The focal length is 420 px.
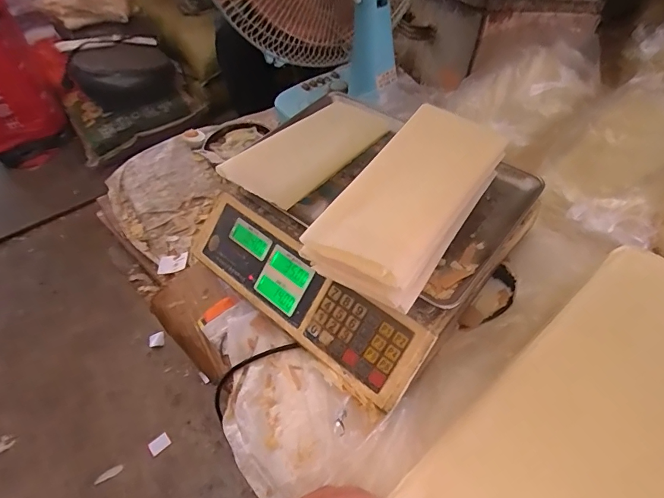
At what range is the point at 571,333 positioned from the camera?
440mm

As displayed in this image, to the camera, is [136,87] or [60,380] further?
[136,87]

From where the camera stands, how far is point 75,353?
3.442ft

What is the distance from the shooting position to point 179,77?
5.194 ft

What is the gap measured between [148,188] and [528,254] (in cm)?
62.6

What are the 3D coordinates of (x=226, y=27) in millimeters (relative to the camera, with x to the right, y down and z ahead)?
(-264, -555, 1046)

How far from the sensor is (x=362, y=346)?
1.445ft

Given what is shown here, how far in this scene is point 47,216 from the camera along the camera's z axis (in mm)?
1434

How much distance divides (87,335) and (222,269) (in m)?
0.756

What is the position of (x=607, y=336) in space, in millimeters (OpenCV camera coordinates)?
(290, 92, 438)

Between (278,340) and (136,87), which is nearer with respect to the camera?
(278,340)

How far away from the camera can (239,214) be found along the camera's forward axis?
0.532 m

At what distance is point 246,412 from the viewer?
1.479 ft

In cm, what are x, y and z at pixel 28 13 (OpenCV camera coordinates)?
(-119.5, -92.8, 164.4)

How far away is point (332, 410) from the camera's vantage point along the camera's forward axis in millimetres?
417

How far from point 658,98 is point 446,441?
607 millimetres

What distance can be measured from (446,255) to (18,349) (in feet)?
3.675

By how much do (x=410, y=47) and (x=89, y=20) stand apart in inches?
51.74

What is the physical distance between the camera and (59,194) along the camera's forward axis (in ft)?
4.848

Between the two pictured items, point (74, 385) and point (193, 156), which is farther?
point (74, 385)

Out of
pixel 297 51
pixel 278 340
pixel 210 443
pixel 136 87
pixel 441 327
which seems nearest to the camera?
pixel 441 327

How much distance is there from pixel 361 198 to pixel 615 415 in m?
0.318

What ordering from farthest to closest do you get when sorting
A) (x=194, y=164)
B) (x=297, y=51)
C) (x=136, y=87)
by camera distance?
(x=136, y=87) → (x=194, y=164) → (x=297, y=51)
